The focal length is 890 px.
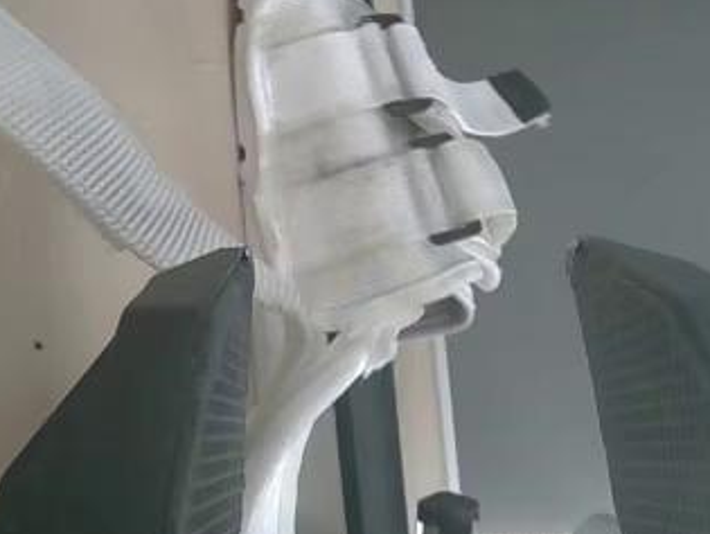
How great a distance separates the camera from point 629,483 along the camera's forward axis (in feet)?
0.298

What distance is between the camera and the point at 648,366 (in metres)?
0.083

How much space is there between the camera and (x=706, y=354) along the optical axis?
7.2 centimetres

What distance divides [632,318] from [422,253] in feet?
0.564

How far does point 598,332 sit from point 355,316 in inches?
6.19

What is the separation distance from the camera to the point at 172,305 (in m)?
0.083

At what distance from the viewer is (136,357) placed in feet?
0.248

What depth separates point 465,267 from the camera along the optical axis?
266 millimetres

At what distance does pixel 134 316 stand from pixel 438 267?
0.183 metres

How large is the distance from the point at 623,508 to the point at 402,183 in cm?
17.5

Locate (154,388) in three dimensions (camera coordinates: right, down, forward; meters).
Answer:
(-0.016, 0.010, 0.071)

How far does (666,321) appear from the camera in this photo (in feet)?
0.256

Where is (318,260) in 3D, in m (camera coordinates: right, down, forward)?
(-0.010, -0.002, 0.259)

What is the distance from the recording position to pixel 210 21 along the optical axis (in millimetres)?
265

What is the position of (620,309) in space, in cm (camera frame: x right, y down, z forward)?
(2.7, 0.4, 9.1)

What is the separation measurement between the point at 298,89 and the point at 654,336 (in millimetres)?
196

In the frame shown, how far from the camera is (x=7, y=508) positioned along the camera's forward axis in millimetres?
66
